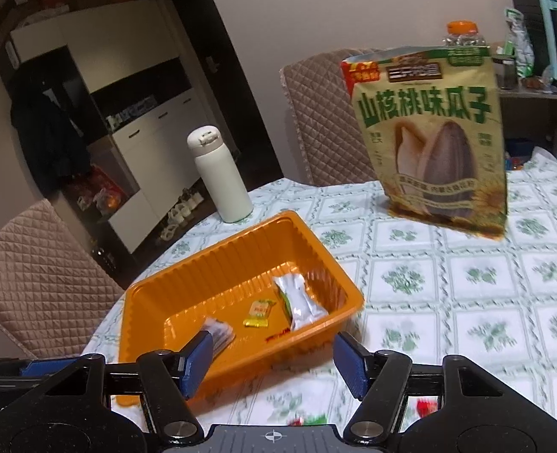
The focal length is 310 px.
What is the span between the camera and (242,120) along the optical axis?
10.265 ft

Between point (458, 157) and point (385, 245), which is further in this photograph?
point (385, 245)

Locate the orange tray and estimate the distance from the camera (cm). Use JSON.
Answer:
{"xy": [155, 303], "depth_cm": 43.1}

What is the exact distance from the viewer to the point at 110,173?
2.119m

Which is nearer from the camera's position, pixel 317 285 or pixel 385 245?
pixel 317 285

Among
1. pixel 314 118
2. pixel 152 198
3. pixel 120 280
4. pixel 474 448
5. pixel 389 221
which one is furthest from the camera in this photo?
pixel 152 198

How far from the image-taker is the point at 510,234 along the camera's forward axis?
1.147 ft

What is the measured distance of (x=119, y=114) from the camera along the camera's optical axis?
217.8 centimetres

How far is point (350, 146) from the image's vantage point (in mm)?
1110

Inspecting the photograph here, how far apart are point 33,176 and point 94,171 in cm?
47.9

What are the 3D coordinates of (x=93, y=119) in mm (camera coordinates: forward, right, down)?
(1921, -1314, -804)

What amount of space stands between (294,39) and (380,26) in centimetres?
34.7

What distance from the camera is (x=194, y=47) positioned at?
2778mm

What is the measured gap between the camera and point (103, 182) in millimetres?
2092

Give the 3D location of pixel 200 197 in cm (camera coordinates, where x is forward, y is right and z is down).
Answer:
(265.9, -66.6, -25.8)

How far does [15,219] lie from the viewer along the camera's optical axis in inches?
28.94

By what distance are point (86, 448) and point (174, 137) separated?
281.0 centimetres

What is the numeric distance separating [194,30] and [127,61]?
2.933 ft
